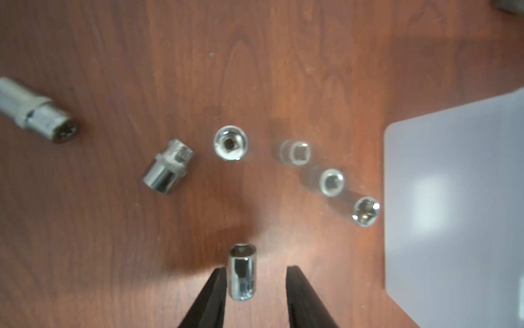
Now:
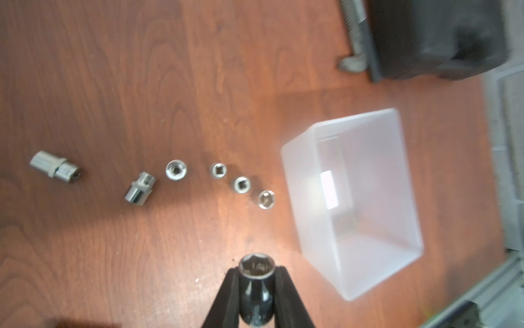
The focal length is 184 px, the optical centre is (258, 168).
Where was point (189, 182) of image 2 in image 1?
[243, 164]
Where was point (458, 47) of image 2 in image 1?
out of view
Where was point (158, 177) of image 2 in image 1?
[198, 151]
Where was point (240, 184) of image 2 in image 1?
[328, 180]
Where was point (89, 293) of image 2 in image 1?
[87, 312]
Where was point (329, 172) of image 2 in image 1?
[444, 176]
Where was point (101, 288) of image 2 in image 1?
[104, 307]
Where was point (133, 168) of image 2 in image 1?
[160, 132]
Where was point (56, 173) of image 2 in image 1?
[30, 121]
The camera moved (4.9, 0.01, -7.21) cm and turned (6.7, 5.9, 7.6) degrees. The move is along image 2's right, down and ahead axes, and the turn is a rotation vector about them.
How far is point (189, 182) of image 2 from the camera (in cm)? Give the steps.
In image 1: (243, 164)
Lens distortion: small
With the camera's turn undone = (243, 164) rotated by (-6.7, -5.9, -7.6) degrees = (225, 189)
Parallax in x = 225 - 189 = 36 px
Pixels from centre = 225 - 258 = -33 px
Depth = (focal length * move right - pixels from centre * move ahead) / parallax = (184 * 4.9 - (-33) * (-7.21)) / 36 = (901.6 - 237.93) / 36 = 663.67 / 36 = 18.4 cm
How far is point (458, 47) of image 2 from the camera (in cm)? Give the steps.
In image 1: out of view, so can't triangulate
Estimated depth: about 25.3 cm
